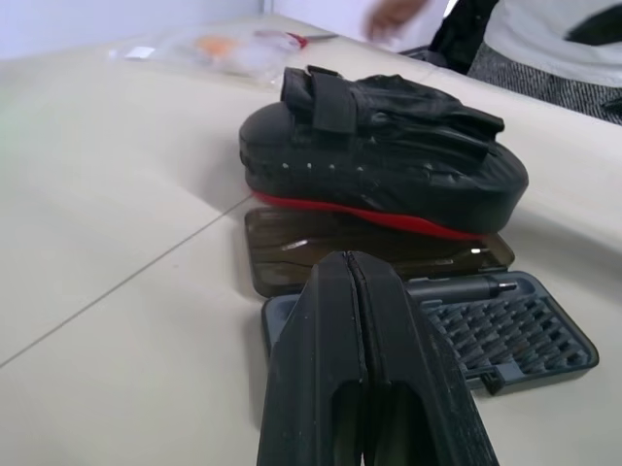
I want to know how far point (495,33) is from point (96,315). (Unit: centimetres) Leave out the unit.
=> 84.7
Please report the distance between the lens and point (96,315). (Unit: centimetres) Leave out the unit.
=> 22.3
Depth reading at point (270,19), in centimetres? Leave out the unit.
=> 77.1
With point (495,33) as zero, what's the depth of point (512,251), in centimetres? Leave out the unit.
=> -42.8
